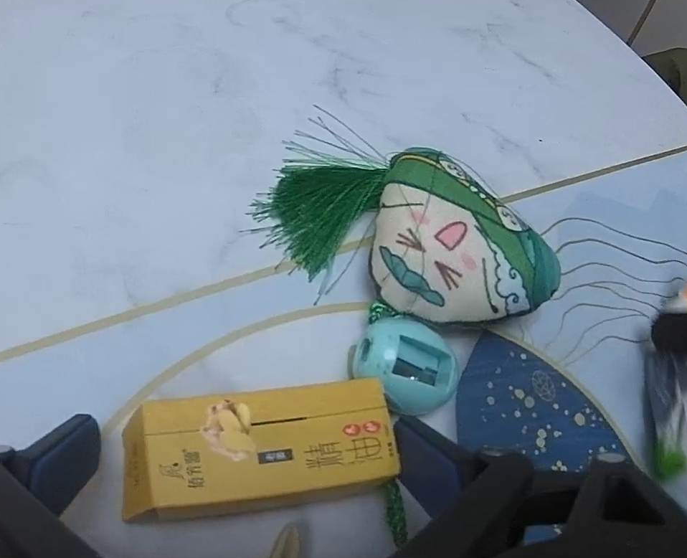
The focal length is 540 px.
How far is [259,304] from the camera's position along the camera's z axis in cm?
19.6

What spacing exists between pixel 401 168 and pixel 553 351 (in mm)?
100

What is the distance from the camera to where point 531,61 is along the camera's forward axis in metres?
0.35

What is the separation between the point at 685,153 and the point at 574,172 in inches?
6.08

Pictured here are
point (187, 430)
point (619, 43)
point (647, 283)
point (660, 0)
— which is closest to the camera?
point (187, 430)

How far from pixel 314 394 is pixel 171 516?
55 mm

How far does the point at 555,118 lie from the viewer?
314 mm

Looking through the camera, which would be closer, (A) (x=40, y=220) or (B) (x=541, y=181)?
(A) (x=40, y=220)

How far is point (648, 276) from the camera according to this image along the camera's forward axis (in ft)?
0.85

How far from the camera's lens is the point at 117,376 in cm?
16.9

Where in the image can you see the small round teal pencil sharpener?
[406, 369]

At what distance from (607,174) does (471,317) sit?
0.18 meters

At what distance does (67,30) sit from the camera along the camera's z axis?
0.854 ft

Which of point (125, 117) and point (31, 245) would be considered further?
point (125, 117)

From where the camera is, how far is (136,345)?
0.578 feet

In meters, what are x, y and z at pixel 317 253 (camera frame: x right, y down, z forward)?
(-0.010, -0.010, 0.213)

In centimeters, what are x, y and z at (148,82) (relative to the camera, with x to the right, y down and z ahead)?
(-9.6, -10.1, 24.7)

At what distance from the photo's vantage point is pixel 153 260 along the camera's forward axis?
0.641 feet

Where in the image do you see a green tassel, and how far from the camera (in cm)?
(327, 201), 22.6 cm
